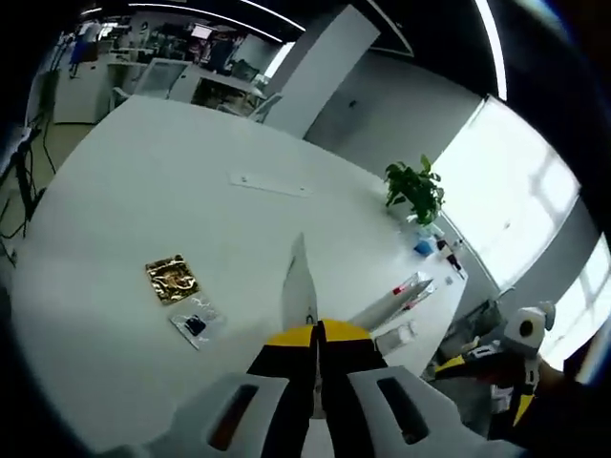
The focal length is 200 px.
> Who's farther from the camera here, the gold packet near <172, 279> or the spot at <243, 238>?
a. the spot at <243, 238> b. the gold packet near <172, 279>
a
> What's the front-to-back distance from the spot at <449, 211> to the spot at <393, 127>, relative to the camera?
a. 471 mm b. 849 mm
a
> The potted plant near <415, 189> vs the spot at <467, 152>: is the first one farther from the camera?
a. No b. Yes
a
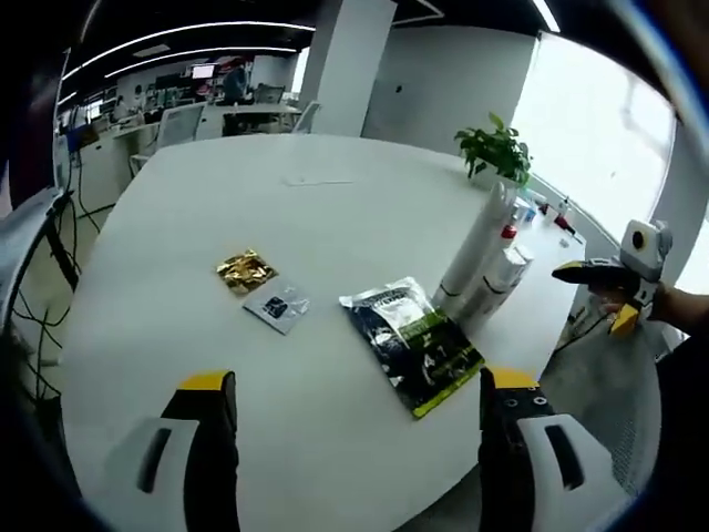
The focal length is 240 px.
> Who's farther from the camera here, the spot at <394, 426> or the spot at <195, 270>?
a. the spot at <195, 270> b. the spot at <394, 426>
a
> What's the front-to-back distance from the spot at <551, 286> to the spot at <399, 112>, relative to the camera?
a. 2450 mm b. 630 mm c. 1242 mm
a
> The small silver packet near <278, 307> vs the spot at <421, 110>: is the first one farther from the camera?
a. Yes b. No
b
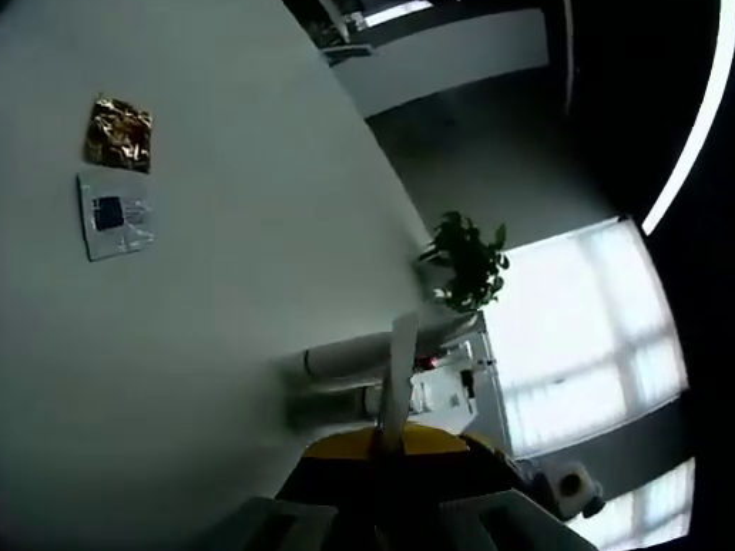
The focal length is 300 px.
> Who's farther from the camera here, the white table near <204, 301> or the bottles near <348, 365>?
a. the white table b. the bottles
b
> What's the front-to-back distance from the spot at <519, 427> to the spot at <494, 138>, relative to the camera?
a. 922 mm b. 1459 mm c. 3657 mm d. 2310 mm
a
> The spot at <163, 121> vs the spot at <174, 420>: is the first one farther from the camera?
a. No b. Yes
b
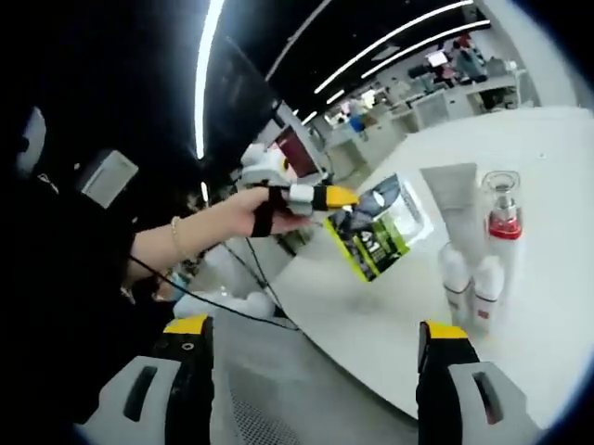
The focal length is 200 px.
> Who's farther from the camera here, the flat sachet near <379, 225> or the grey tube near <455, 195>?
a. the flat sachet b. the grey tube
a
> What's the front-to-back distance from the spot at <393, 369> to the spot at <354, 141>, relative to the camera?
a. 265 mm b. 1216 mm c. 568 mm d. 2605 mm
d
> The spot at <170, 136> vs the spot at <277, 66>: is the first one farther from the camera?
a. Yes b. No
b
